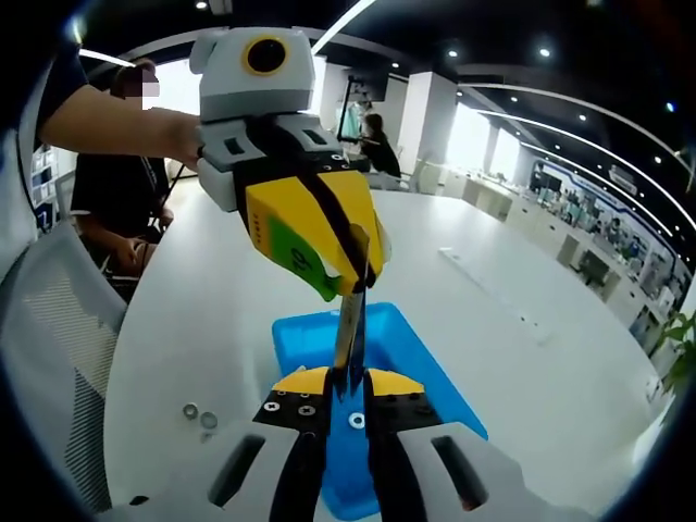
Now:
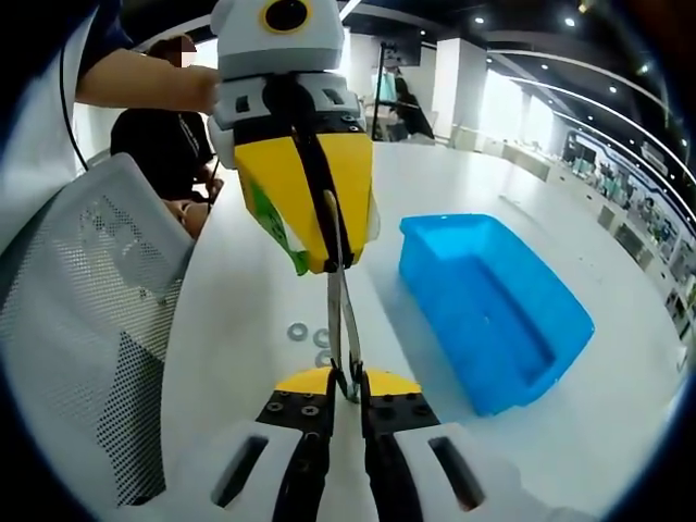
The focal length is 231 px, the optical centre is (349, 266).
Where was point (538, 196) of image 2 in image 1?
[488, 242]
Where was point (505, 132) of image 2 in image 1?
[469, 165]
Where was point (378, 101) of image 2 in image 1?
[340, 137]
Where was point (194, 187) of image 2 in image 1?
[150, 221]
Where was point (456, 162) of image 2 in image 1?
[400, 210]
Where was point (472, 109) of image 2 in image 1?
[438, 143]
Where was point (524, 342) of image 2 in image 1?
hidden
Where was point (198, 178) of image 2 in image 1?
[154, 212]
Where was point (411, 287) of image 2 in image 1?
hidden
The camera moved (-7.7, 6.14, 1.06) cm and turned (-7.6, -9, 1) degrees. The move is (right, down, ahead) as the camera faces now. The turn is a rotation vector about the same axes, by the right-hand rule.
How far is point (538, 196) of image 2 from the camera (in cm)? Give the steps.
Same point in image 1: (488, 242)
Lens distortion: too large to triangulate
Estimated depth ≈ 50.2 cm
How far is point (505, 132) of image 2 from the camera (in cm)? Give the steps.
Same point in image 1: (469, 165)
Lens distortion: too large to triangulate
Estimated depth ≈ 308.8 cm
